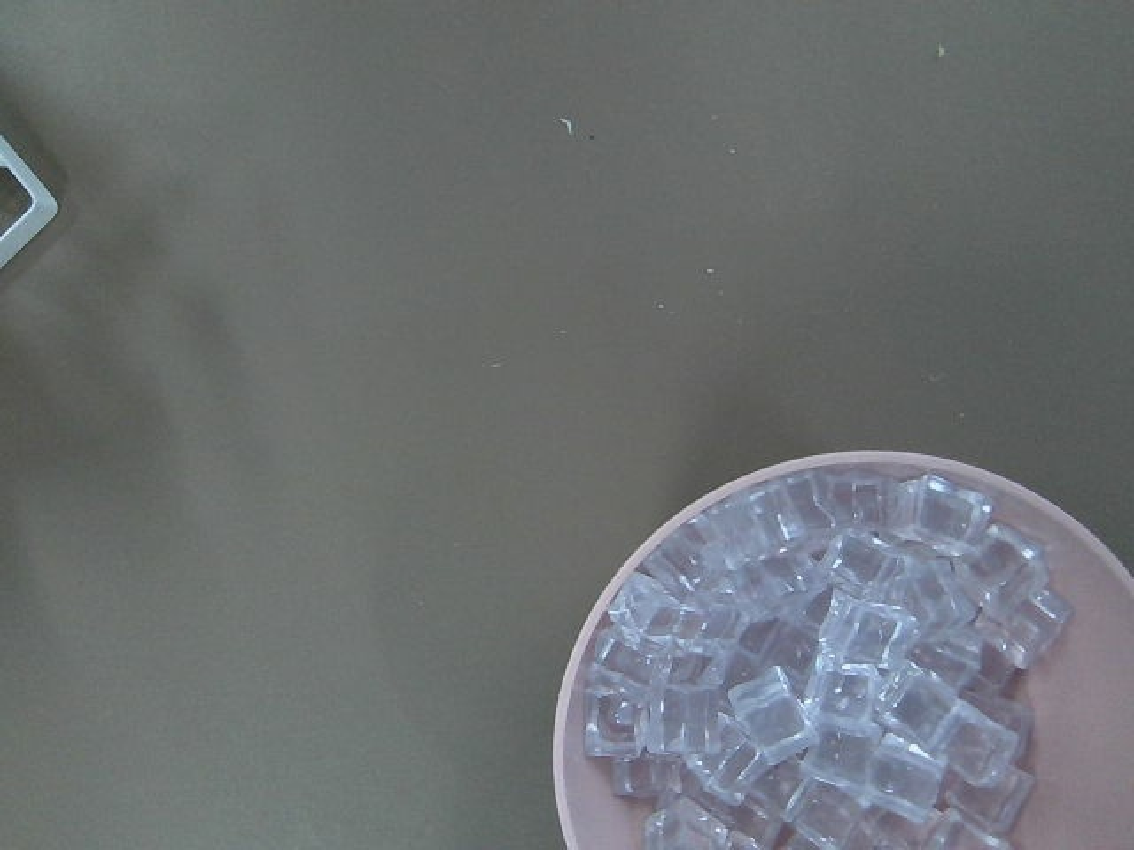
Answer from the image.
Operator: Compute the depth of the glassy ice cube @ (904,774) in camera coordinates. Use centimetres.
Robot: 29.3 cm
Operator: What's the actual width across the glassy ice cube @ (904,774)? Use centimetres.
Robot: 2.6 cm
